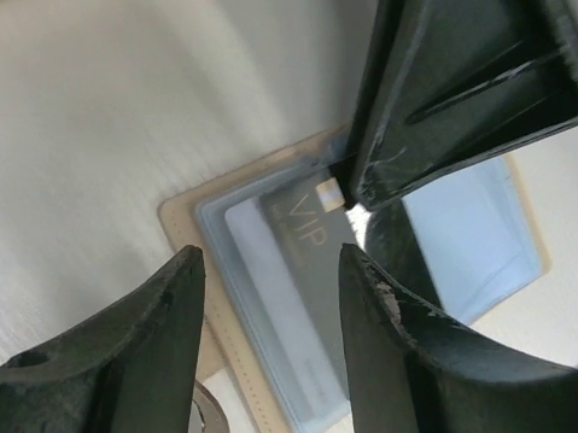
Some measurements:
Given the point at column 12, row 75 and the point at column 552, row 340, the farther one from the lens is the point at column 552, row 340.
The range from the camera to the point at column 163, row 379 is 0.093 metres.
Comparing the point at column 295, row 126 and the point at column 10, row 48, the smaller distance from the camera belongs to the point at column 10, row 48.
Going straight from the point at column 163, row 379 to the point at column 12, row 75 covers 0.123 metres.
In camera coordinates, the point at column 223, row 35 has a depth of 0.194 metres.
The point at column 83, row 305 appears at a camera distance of 0.170 metres.
